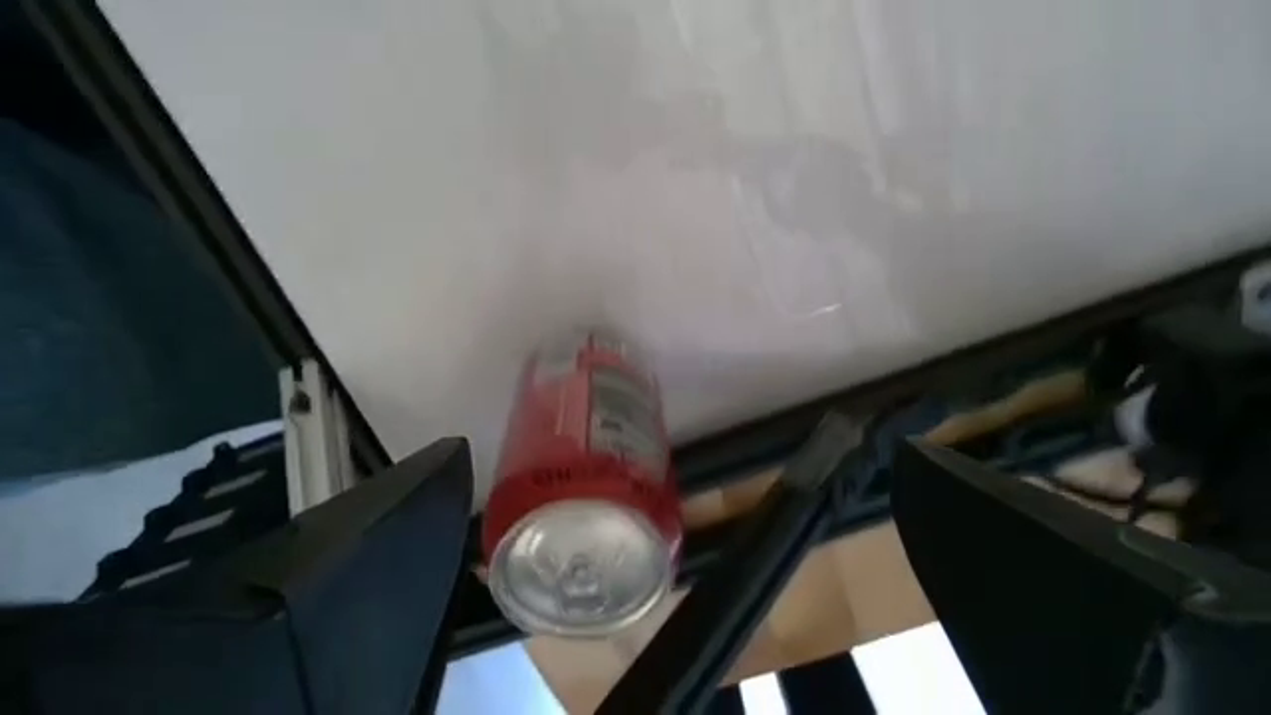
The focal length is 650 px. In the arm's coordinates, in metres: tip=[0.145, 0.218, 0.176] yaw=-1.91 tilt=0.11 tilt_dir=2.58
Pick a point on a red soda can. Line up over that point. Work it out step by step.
Red soda can: at (580, 527)
Going straight down, the gripper lands at: (672, 205)
Error right in the image: about -0.029 m
Error up in the image: about -0.069 m
Image right, in the arm's axes = (cos(yaw), sin(yaw)) = (cos(-1.91), sin(-1.91)) = (-0.333, -0.943)
Image up, in the arm's axes = (-sin(yaw), cos(yaw)) = (0.943, -0.333)
Move = error right * image right + error up * image up = -0.029 * (-0.333, -0.943) + (-0.069) * (0.943, -0.333) = (-0.055, 0.050) m
Target = tip + move = (0.145, 0.218) + (-0.055, 0.050) = (0.090, 0.268) m
Distance to move = sqrt((-0.055)^2 + 0.050^2) = 0.074 m
Already lined up (within 0.02 m)? 0.074 >= 0.02, so no
